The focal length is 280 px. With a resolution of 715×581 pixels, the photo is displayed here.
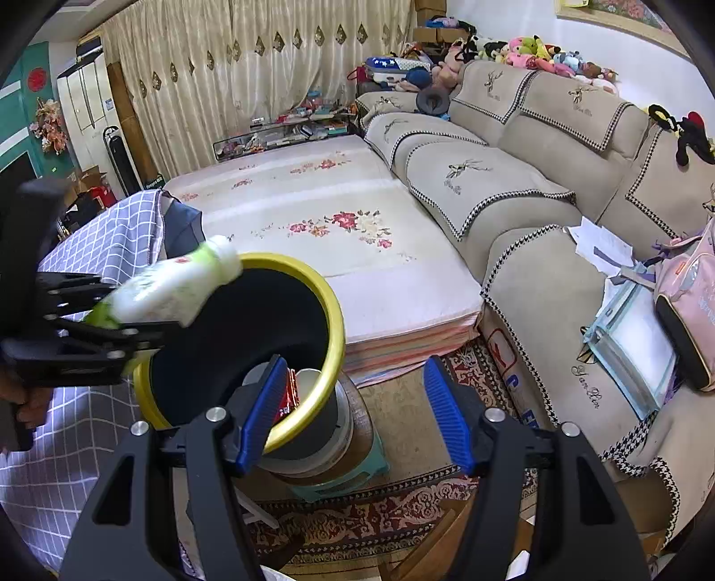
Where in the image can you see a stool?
(340, 483)

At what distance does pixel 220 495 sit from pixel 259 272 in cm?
29.0

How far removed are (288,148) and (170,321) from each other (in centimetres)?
222.6

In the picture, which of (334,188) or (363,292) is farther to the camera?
(334,188)

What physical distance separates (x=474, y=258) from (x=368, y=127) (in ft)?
4.466

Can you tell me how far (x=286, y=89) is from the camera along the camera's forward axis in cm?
201.8

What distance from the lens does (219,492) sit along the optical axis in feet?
0.146

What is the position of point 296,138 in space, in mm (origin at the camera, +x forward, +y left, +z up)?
(2031, 499, 1312)

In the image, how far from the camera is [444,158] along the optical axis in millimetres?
981

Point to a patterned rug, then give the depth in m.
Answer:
[402, 505], 0.604 m

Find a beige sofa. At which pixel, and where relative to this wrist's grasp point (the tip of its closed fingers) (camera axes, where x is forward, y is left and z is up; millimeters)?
(514,179), offset (678, -573, 445)

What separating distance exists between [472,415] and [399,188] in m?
1.425

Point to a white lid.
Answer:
(309,380)

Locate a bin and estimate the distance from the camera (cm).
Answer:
(223, 343), 34.7 cm

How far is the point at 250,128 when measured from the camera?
6.976 ft

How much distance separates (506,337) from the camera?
743 mm

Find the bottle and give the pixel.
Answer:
[166,291]

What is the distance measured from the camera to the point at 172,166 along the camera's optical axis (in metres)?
2.122

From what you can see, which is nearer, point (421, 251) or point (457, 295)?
point (457, 295)

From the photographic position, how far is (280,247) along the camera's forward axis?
107.7 cm

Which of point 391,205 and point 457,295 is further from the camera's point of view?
point 391,205

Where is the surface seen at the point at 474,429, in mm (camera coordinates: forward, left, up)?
(70, -36, -41)

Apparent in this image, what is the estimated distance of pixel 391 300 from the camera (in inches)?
33.59
